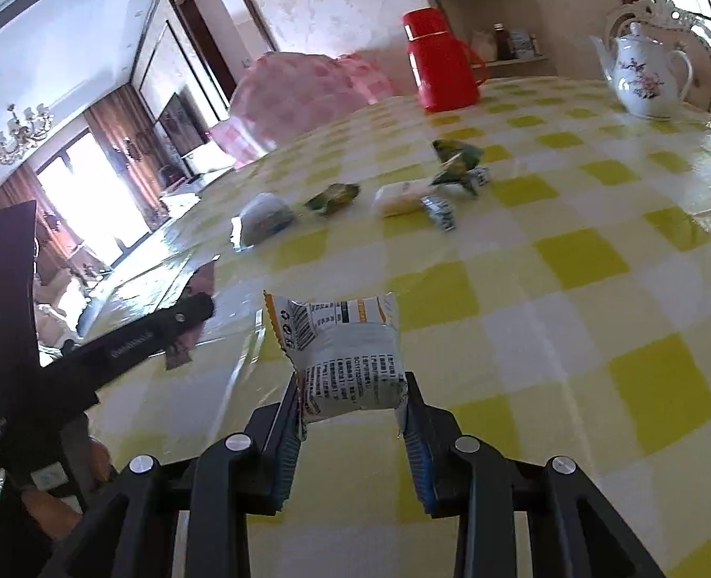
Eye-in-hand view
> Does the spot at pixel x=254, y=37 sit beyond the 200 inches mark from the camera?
nope
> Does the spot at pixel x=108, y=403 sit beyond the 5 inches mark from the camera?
yep
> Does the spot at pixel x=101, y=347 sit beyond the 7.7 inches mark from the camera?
nope
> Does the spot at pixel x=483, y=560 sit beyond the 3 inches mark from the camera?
nope
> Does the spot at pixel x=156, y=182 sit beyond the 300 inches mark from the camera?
nope
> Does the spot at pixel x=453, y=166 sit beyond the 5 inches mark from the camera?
yep
